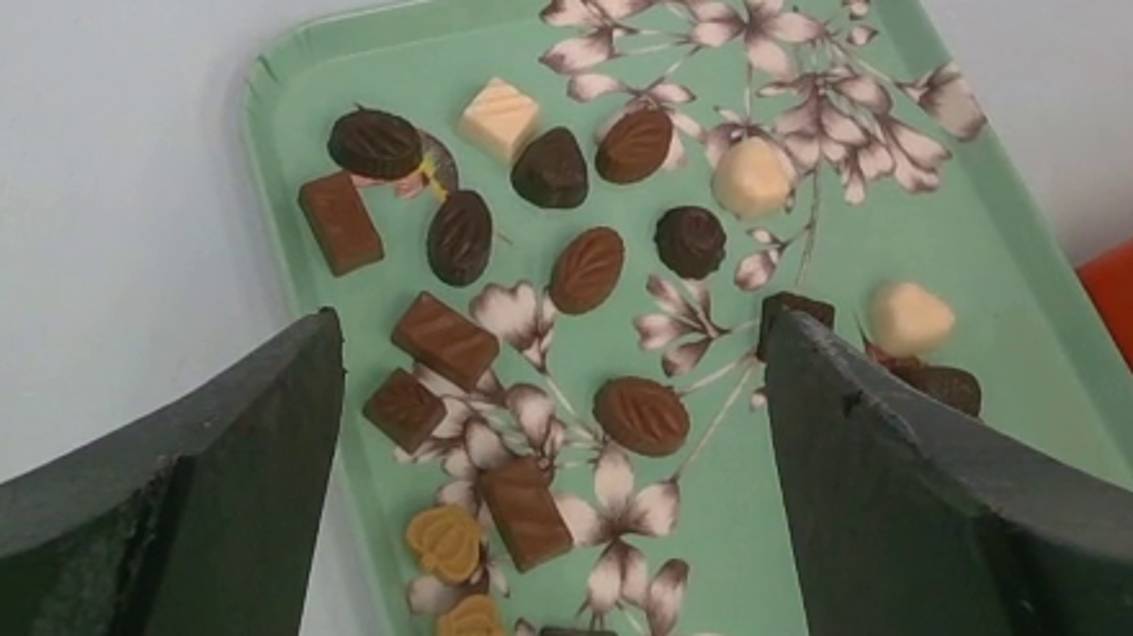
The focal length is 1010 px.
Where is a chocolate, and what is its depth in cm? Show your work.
Location: (330, 202)
Edges: (318, 177), (360, 266)
Apparent size = sqrt((360 - 318)^2 + (266 - 177)^2) = 98 px
Real size ≈ 3.7 cm
Depth = focal length * real size / apparent size = 1010 * 3.7 / 98 = 38.1 cm
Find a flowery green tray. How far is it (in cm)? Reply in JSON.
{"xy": [794, 39], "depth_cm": 46.0}
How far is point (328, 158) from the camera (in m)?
0.390
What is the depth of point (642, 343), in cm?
38.3
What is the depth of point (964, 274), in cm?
42.5
